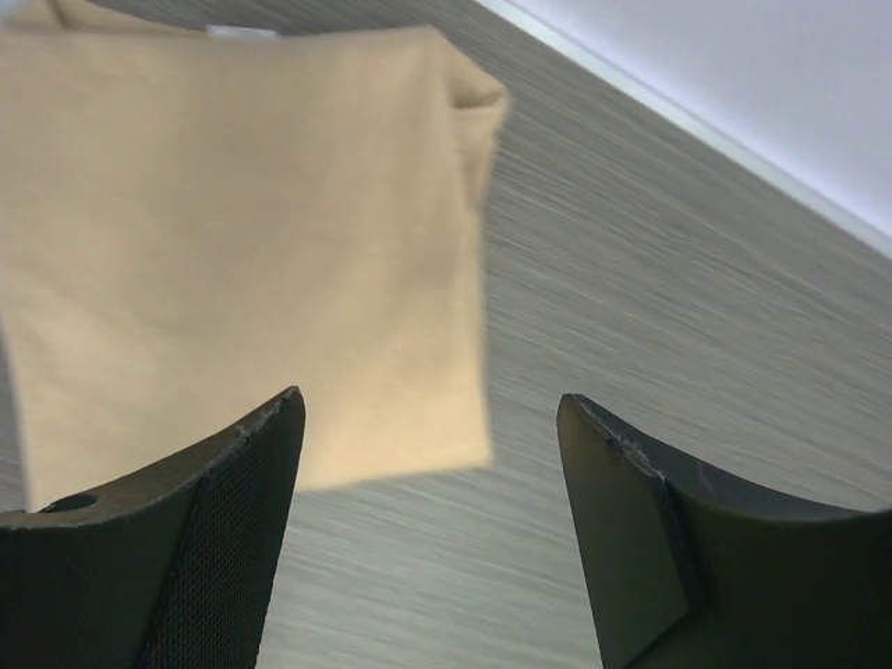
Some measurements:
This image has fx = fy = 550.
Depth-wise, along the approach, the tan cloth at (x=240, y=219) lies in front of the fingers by 13.8 cm.
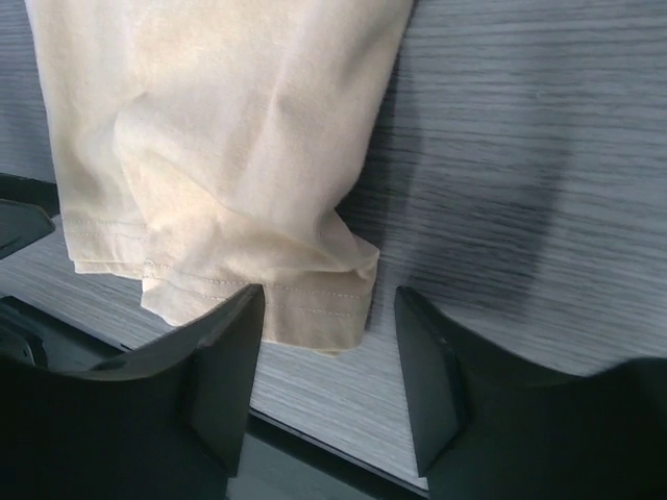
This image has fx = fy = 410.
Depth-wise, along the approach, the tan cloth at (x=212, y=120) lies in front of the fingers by 5.0 cm.
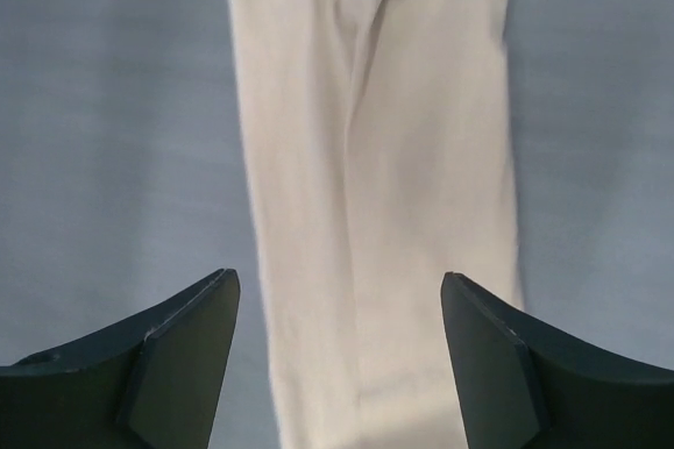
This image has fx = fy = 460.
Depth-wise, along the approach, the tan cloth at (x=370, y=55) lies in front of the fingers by 21.3 cm.
